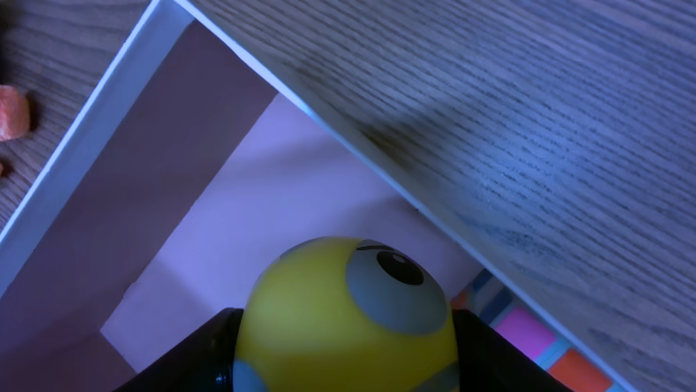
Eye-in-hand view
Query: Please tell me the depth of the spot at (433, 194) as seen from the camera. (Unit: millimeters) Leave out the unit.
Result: 174
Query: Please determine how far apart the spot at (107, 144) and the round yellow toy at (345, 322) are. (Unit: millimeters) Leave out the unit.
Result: 101
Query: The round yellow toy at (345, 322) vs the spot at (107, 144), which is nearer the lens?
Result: round yellow toy at (345, 322)
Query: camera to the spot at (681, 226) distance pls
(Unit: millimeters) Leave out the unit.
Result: 153
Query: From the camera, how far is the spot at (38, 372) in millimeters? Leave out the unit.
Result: 180
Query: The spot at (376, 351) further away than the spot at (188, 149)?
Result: no
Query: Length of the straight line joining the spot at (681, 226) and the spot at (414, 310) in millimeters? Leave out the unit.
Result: 144
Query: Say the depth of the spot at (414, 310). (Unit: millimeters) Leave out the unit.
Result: 77
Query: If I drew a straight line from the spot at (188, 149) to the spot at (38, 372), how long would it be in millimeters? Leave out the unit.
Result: 137
